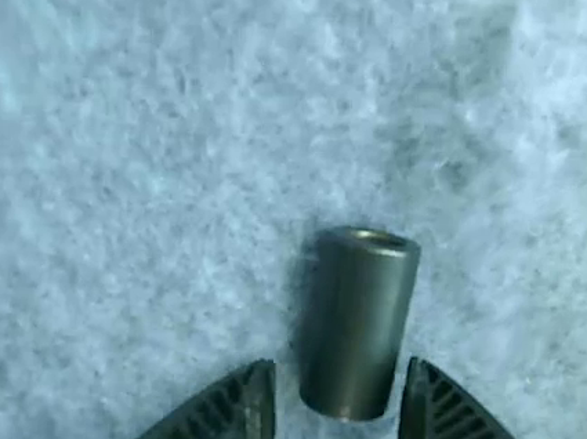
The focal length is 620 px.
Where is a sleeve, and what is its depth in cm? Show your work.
Position in the image: (358, 323)
Edges: (328, 415), (370, 229)
Span in the image = √((370 − 328)² + (415 − 229)²) = 191 px
Physical span ≈ 3.6 cm
Depth = focal length × physical span ÷ span in the image = 620 × 3.6 ÷ 191 = 11.7 cm
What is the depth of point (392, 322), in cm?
11.6
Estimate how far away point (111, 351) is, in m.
0.12
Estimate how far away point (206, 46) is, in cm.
11.0
